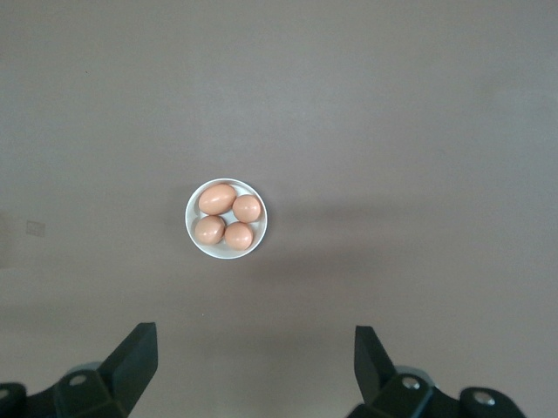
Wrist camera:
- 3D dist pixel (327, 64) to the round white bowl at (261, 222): 0.26 m
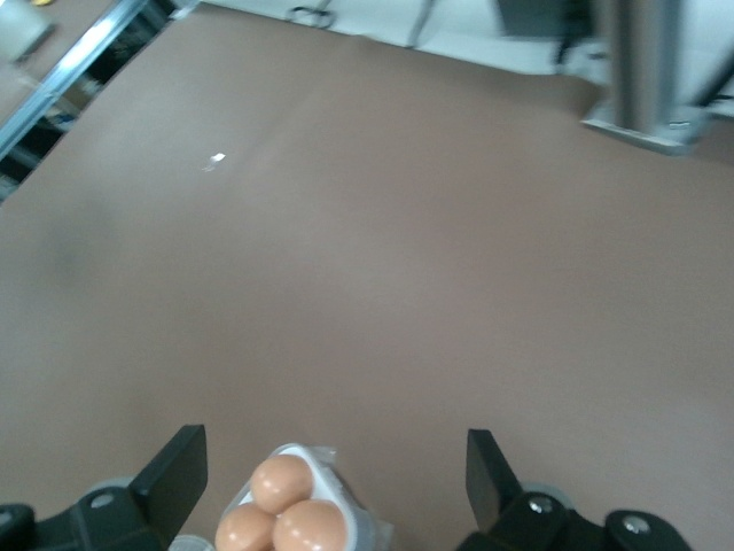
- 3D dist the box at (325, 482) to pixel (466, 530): 0.10 m
